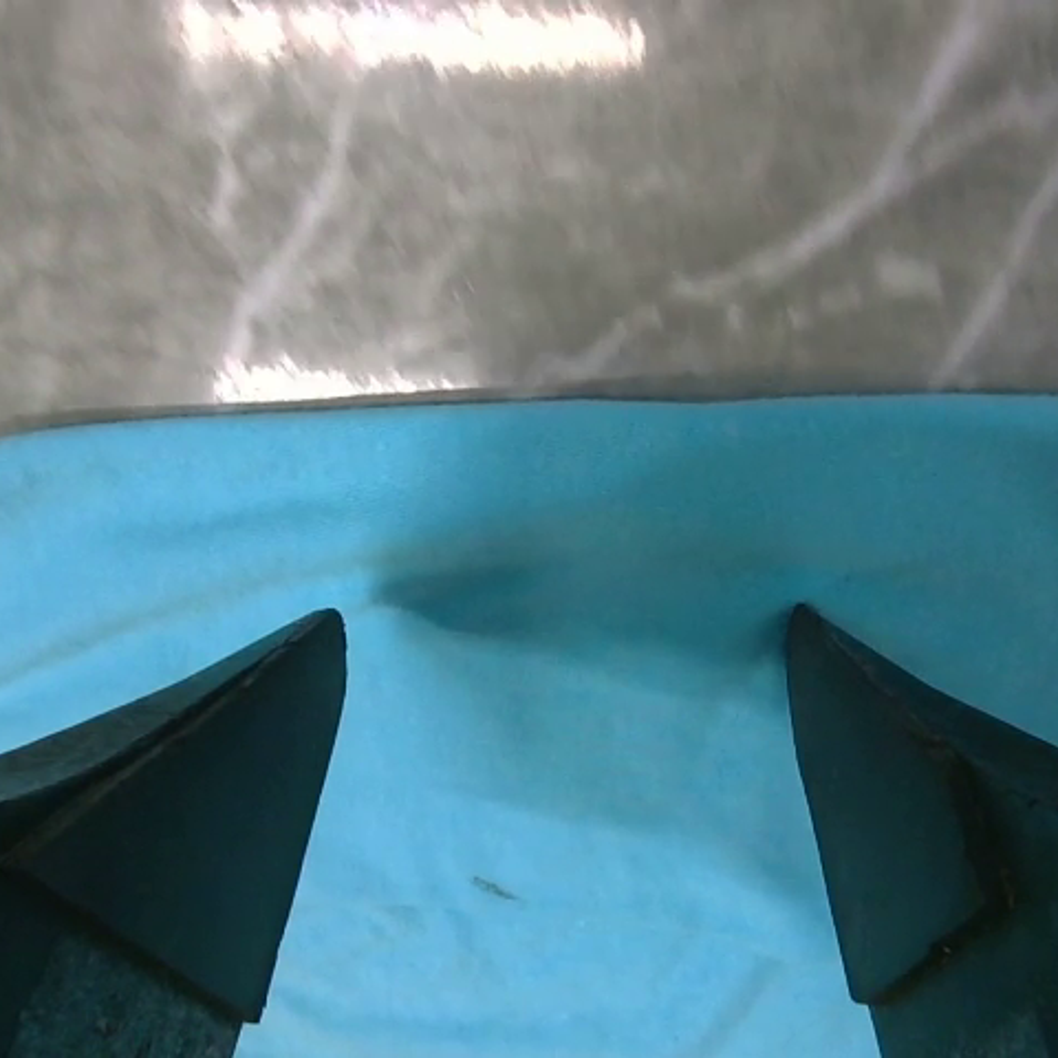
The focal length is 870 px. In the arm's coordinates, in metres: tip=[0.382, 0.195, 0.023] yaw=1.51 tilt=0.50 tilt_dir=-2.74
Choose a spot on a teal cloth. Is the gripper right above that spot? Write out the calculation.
Teal cloth: pixel (563, 860)
Going straight down, the gripper lands at: (572, 612)
Error right in the image ~ -0.003 m
Error up in the image ~ -0.057 m
Image right, in the arm's axes = (cos(yaw), sin(yaw)) = (cos(1.51), sin(1.51)) = (0.061, 0.998)
Image up, in the arm's axes = (-sin(yaw), cos(yaw)) = (-0.998, 0.061)
Move = error right * image right + error up * image up = -0.003 * (0.061, 0.998) + (-0.057) * (-0.998, 0.061) = (0.057, -0.006) m
New position = tip + move = (0.382, 0.195) + (0.057, -0.006) = (0.439, 0.189) m
Length of the move = sqrt(0.057**2 + (-0.006)**2) = 0.057 m
Lined up (within 0.02 m)? 0.057 >= 0.02, so no
